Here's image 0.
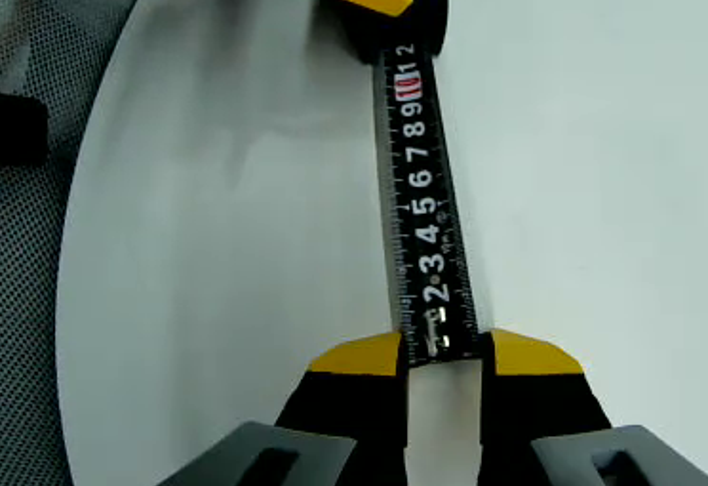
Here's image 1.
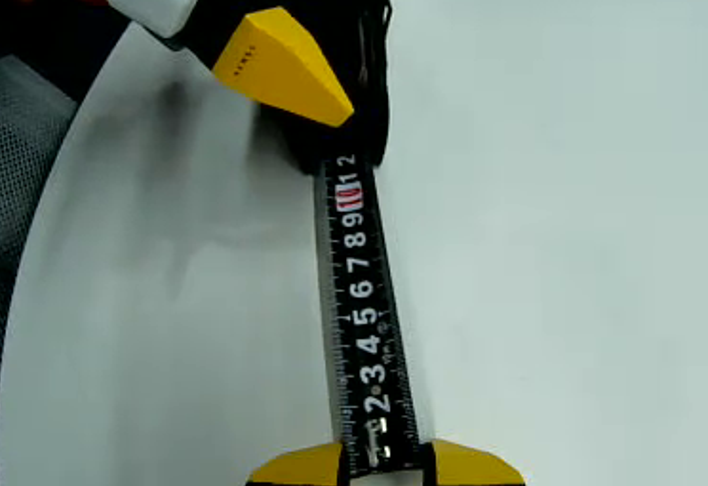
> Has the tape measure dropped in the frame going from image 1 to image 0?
No
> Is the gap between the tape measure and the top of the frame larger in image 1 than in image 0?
Yes
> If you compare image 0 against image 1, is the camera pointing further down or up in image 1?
Up
